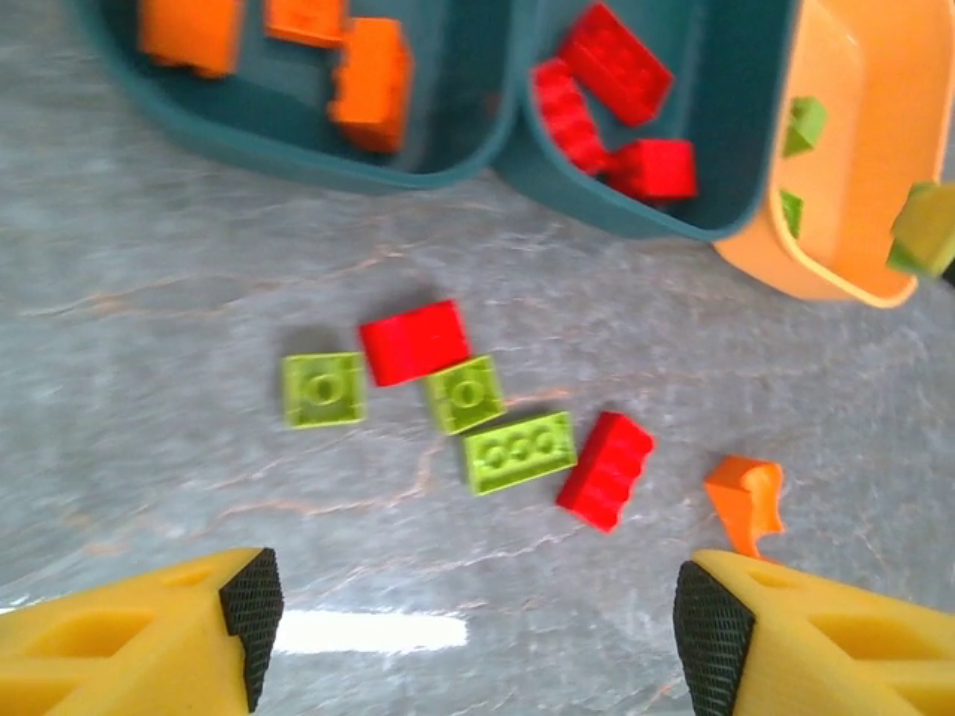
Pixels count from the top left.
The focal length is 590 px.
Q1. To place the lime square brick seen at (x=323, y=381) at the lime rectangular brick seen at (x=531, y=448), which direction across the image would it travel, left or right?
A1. right

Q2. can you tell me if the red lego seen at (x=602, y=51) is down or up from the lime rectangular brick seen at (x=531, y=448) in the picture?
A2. up

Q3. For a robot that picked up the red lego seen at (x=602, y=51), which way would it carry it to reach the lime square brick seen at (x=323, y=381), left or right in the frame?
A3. left

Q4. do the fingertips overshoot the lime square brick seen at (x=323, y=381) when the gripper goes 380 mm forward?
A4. yep

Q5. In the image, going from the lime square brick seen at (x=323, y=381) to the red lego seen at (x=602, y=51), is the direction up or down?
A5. up

